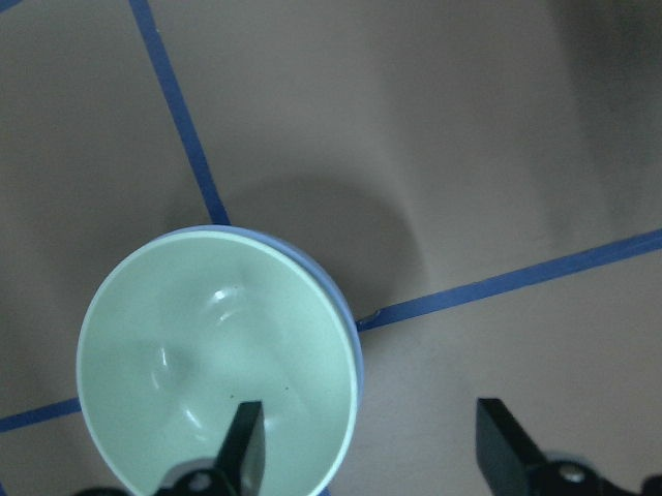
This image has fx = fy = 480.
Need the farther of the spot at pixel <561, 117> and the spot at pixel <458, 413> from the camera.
the spot at pixel <458, 413>
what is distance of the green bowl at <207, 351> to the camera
279 mm
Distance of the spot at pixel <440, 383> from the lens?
271 mm
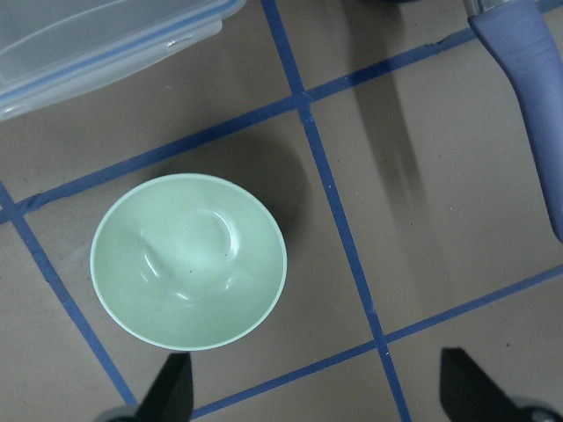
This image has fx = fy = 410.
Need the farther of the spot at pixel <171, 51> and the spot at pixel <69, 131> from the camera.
the spot at pixel <69, 131>
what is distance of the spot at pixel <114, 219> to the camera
284 mm
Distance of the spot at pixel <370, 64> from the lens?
317 mm
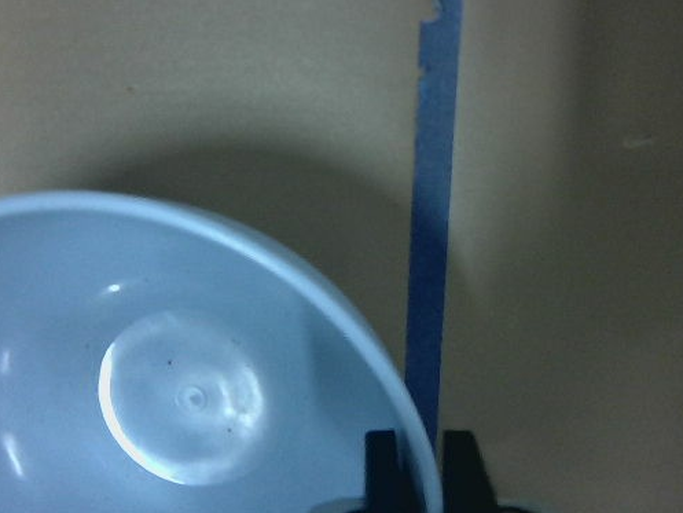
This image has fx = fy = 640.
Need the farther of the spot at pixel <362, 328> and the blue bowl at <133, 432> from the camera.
the blue bowl at <133, 432>
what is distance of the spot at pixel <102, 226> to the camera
160 mm
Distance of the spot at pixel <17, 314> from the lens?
169 mm
